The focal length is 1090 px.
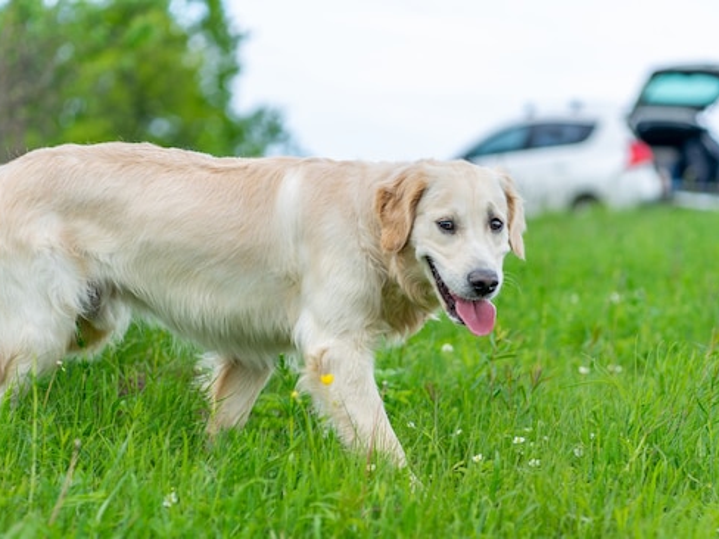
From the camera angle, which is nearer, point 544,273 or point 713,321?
point 713,321

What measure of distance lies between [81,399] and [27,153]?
1.09m

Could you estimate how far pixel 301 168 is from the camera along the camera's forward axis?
4472 mm

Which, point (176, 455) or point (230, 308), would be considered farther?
point (230, 308)

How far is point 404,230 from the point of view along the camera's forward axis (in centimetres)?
414

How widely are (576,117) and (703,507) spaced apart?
12831 millimetres

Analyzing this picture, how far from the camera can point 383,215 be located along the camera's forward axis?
419cm

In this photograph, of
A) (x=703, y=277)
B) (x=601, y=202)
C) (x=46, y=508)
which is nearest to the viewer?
(x=46, y=508)

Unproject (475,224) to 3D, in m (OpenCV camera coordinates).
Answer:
(0.44, -0.17, 4.13)

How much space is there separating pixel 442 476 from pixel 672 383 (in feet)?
4.08

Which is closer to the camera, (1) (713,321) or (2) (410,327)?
(2) (410,327)

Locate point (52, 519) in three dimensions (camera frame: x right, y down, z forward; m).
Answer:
(-0.82, 0.67, 2.93)

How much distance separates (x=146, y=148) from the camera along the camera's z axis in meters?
4.64

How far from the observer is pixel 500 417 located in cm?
429

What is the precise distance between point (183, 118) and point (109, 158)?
23787 millimetres

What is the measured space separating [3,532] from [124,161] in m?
1.90

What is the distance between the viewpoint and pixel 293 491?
334 cm

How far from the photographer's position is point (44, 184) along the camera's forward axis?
438cm

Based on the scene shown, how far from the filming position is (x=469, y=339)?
241 inches

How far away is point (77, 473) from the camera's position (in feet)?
11.1

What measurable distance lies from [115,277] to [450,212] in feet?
4.64

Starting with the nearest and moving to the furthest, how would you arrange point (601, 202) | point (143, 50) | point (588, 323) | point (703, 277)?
point (588, 323) → point (703, 277) → point (601, 202) → point (143, 50)

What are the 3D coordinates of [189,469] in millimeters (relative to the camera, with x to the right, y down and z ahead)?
(-555, 652, 3573)
